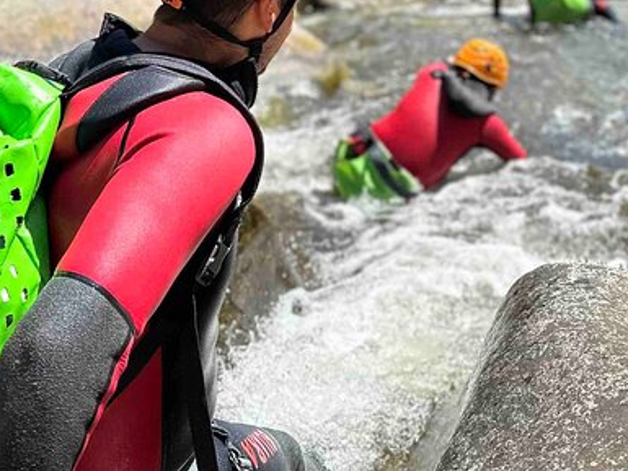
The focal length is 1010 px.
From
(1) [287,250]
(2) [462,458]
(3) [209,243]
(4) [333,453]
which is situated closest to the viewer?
(3) [209,243]

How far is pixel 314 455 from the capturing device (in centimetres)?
320

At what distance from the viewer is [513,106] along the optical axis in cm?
933

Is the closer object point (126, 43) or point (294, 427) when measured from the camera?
point (126, 43)

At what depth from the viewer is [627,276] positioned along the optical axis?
2982 mm

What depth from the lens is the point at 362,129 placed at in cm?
686

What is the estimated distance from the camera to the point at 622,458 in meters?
2.16

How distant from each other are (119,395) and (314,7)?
13.4m

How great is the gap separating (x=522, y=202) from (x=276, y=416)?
3433mm

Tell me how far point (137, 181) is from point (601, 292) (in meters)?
1.58

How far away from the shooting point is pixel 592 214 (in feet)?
20.8

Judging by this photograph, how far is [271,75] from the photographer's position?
8.89 m

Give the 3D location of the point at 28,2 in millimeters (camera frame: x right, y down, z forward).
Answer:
(-2223, -1820, 8038)

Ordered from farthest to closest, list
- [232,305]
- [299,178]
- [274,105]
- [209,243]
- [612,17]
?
[612,17], [274,105], [299,178], [232,305], [209,243]

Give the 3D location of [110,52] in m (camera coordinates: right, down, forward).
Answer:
(-0.44, -0.39, 2.22)

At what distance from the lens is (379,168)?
6.62 metres

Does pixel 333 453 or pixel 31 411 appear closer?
pixel 31 411

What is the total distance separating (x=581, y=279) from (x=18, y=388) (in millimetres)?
1765

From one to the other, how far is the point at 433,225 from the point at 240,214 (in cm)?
445

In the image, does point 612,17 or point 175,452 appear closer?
point 175,452

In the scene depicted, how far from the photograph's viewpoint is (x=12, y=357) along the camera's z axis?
5.40ft

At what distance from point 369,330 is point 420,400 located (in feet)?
2.86

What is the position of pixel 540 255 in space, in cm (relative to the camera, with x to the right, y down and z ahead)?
(131, 11, 579)
